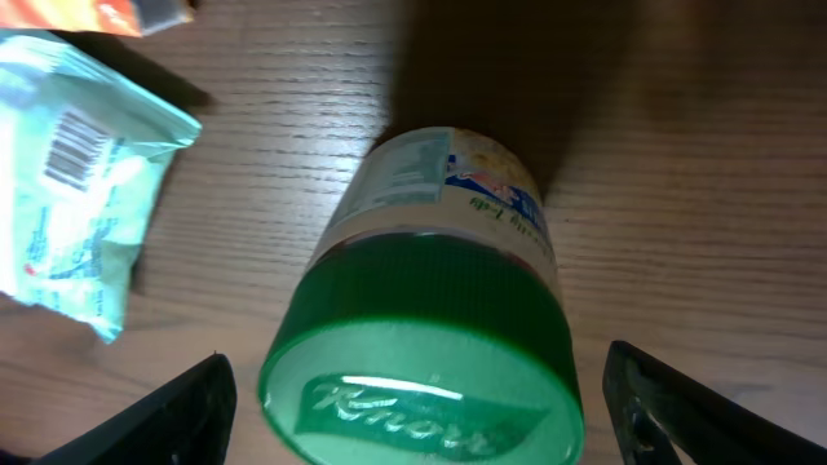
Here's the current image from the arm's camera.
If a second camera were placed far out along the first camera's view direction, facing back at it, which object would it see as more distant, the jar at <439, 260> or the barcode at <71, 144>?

the jar

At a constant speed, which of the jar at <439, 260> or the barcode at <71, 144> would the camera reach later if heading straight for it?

the barcode

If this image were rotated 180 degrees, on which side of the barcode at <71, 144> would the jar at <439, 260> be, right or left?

left

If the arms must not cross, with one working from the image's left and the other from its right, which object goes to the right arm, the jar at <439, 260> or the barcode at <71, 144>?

the jar

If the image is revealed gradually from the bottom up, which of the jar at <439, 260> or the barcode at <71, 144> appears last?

the barcode

